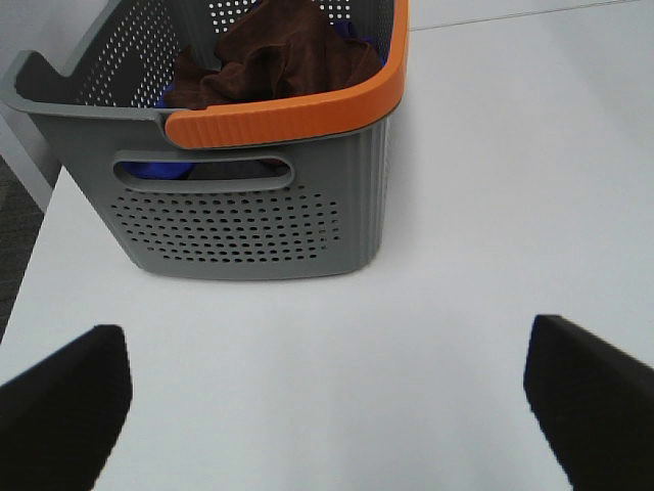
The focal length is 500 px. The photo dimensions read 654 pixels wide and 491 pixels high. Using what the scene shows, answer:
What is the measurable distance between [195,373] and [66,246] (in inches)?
7.96

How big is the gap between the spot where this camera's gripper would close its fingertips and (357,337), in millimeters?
282

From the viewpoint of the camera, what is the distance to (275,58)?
0.506 m

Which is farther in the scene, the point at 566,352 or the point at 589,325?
the point at 589,325

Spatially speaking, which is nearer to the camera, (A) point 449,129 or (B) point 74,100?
(B) point 74,100

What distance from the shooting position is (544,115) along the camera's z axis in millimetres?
557

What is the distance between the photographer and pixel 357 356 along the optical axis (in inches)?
15.14

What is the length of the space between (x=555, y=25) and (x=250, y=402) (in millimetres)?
624

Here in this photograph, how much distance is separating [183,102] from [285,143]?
24.7 centimetres

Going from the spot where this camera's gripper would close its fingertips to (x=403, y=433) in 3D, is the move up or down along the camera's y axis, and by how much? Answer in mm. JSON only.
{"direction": "down", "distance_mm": 110}

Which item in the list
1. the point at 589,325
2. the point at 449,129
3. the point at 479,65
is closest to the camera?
the point at 589,325

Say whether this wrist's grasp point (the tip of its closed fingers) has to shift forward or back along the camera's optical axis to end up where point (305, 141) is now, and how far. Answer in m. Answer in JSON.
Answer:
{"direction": "forward", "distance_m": 0.178}

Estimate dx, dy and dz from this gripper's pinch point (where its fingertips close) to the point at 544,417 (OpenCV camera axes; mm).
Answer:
(49, 12, -6)

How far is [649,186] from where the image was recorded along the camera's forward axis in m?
0.475

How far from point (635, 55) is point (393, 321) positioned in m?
0.479

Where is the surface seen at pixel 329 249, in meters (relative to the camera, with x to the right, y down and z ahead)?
(0.003, 0.020, 0.396)

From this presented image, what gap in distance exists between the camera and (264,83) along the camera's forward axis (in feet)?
1.662

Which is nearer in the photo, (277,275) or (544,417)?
(544,417)

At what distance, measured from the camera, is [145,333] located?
1.361 feet

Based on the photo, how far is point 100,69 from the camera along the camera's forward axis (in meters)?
0.442

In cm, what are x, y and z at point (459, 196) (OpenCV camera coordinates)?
(12.9, -2.5, 48.6)

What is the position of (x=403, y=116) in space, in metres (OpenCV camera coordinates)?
(0.089, -0.123, 0.579)

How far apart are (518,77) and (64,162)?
0.506 m

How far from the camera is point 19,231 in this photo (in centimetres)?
153.3

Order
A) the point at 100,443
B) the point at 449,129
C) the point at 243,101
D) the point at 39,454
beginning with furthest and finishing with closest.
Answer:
the point at 449,129, the point at 243,101, the point at 100,443, the point at 39,454

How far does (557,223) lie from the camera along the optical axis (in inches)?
17.87

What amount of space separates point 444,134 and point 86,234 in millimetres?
382
